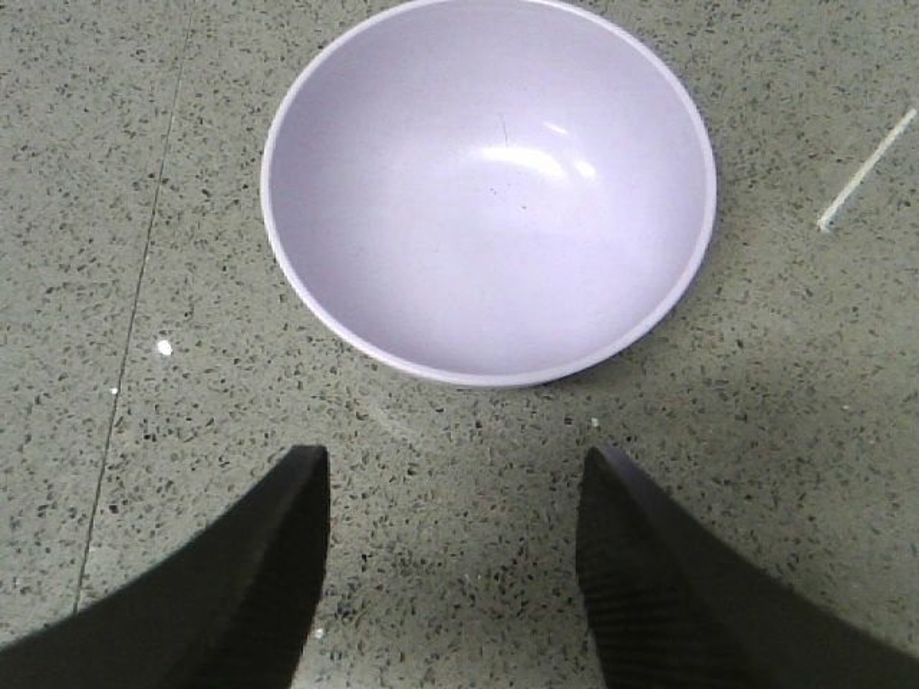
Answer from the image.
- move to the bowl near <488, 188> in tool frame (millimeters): right 13, up 23 and forward 162
